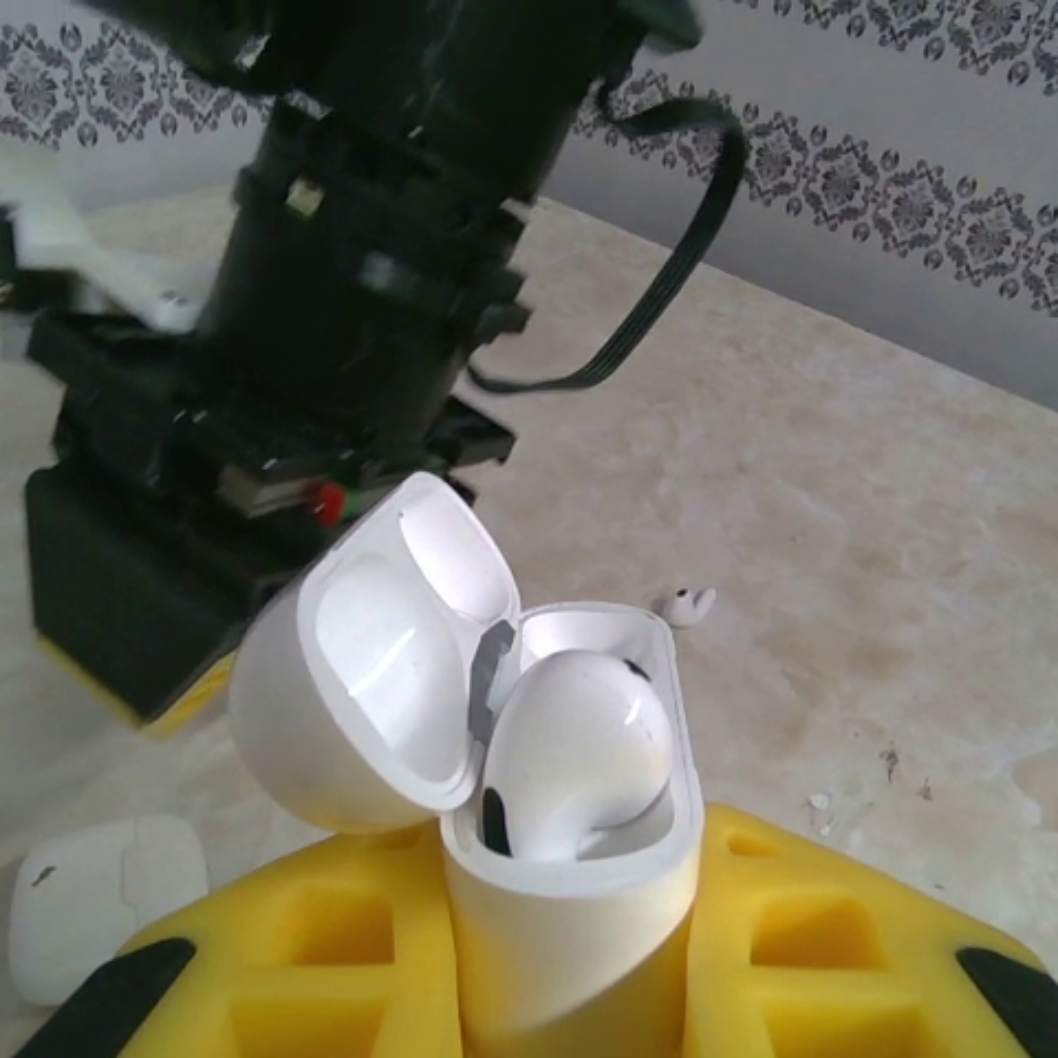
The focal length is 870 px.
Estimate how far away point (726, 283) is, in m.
0.666
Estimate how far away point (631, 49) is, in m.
0.174
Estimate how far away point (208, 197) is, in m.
0.614
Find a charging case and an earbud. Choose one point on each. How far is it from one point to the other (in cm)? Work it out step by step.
Charging case: at (373, 677), depth: about 6.8 cm
Earbud: at (578, 748), depth: about 6.7 cm
Difference across the image: about 1.7 cm
Depth difference = 6.8 - 6.7 = 0.1 cm
Total distance = sqrt(difference across the image^2 + depth difference^2) = sqrt(1.7^2 + 0.1^2) = 1.7 cm
